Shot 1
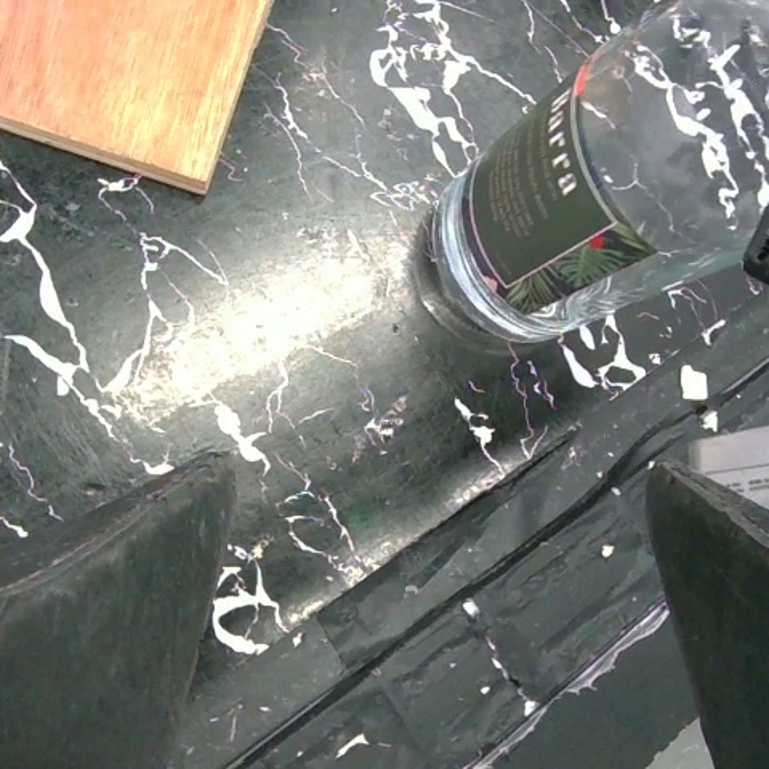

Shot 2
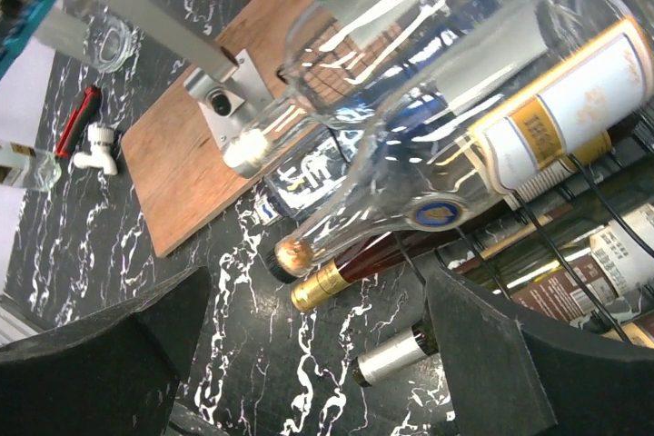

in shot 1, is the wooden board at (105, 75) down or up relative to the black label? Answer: up
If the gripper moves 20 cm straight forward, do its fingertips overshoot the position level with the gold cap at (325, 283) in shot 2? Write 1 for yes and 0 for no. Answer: 1
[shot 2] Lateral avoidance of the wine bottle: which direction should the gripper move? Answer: left
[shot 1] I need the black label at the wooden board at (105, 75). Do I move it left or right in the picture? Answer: left
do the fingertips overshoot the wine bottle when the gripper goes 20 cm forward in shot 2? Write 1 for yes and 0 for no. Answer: 1
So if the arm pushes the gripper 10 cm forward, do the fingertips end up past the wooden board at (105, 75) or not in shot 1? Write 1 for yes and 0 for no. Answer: 0
